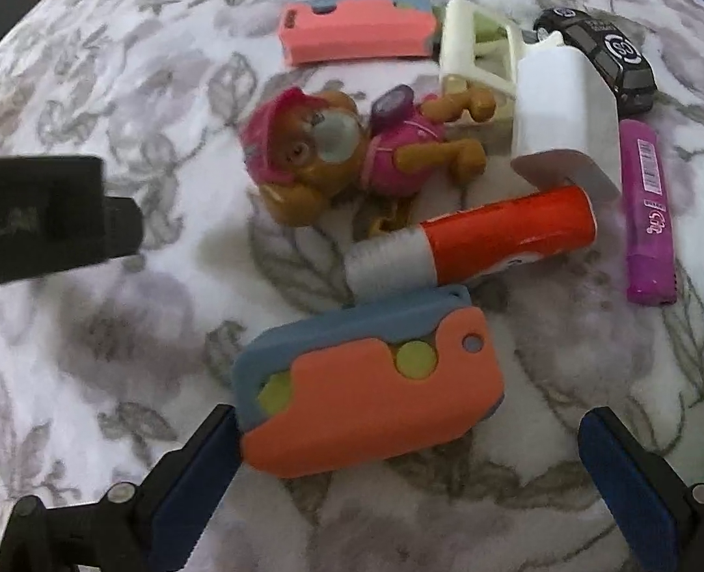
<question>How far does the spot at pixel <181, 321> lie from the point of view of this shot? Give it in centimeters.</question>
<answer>13.0 centimeters</answer>
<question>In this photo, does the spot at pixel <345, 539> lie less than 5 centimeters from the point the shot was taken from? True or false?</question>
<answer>false</answer>
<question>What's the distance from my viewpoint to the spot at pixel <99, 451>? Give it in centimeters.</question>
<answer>11.8 centimeters</answer>
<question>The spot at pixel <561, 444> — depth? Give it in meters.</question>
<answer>0.101 meters</answer>
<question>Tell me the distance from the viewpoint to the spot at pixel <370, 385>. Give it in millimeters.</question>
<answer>95 millimeters</answer>
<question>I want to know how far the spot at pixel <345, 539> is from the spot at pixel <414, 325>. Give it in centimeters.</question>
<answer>6.7 centimeters</answer>
